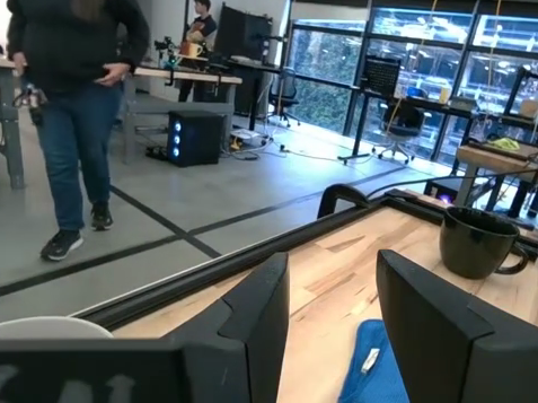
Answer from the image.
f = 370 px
1. Homework: given the wrist camera view, must the robot's hand move up or down to point directly at the grey-white mug seen at (24, 330)? Format: JSON
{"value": "down"}
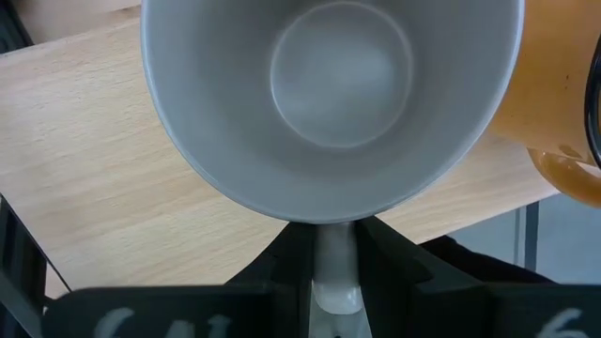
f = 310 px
2. Homework: given the wrist camera view, must the robot's hand move up or down to point directly at the yellow mug seen at (559, 104)? Format: JSON
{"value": "up"}
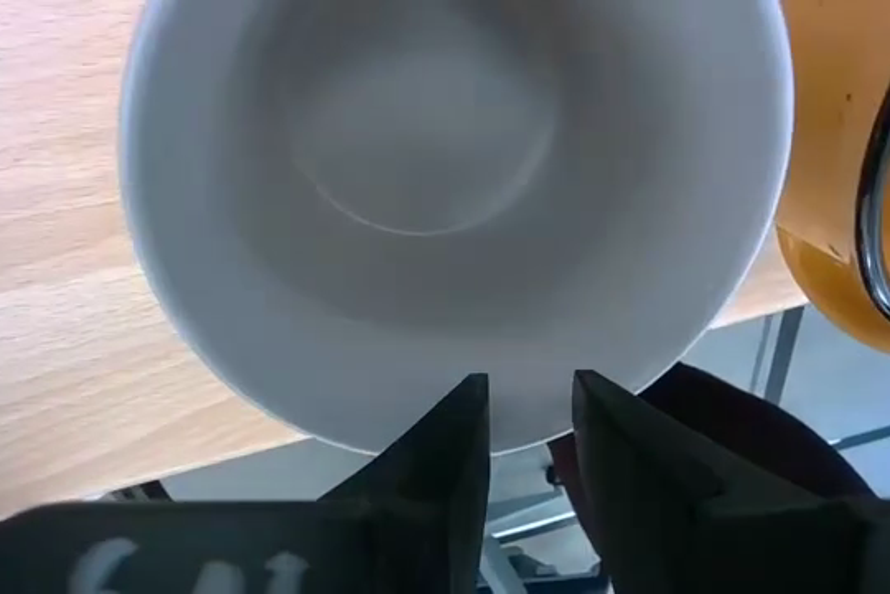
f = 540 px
3. Homework: given the wrist camera view, must the robot's hand move up or down to point directly at the grey-white mug seen at (444, 198)? Format: JSON
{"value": "up"}
